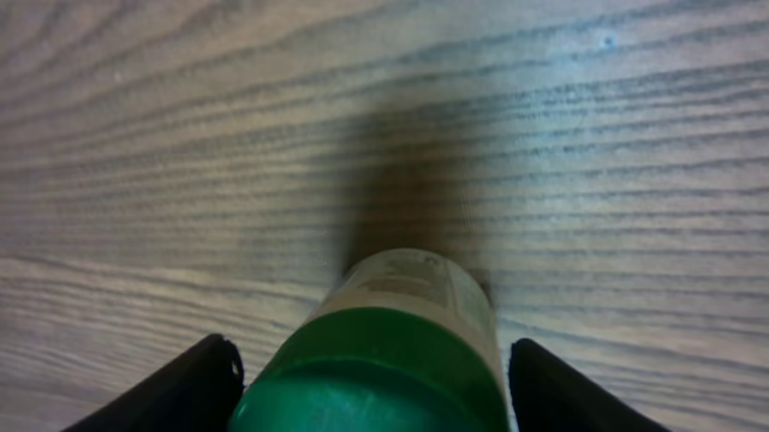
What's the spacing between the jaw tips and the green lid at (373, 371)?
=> About 0.024m.
